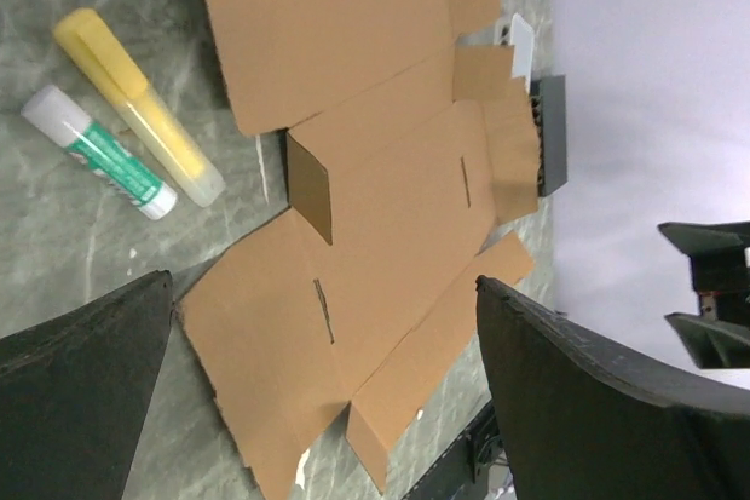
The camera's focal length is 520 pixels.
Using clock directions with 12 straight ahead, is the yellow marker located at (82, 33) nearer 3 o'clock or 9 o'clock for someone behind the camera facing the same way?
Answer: 9 o'clock
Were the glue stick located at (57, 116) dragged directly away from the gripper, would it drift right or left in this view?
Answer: left
